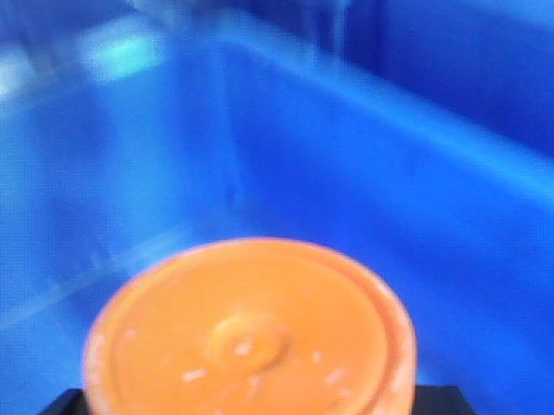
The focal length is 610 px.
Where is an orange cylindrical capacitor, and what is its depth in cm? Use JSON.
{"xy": [251, 391], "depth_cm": 7.9}
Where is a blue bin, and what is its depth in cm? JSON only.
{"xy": [492, 216], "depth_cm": 29.2}
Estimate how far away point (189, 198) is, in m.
0.490
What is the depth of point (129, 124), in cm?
42.2
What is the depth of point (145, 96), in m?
0.420
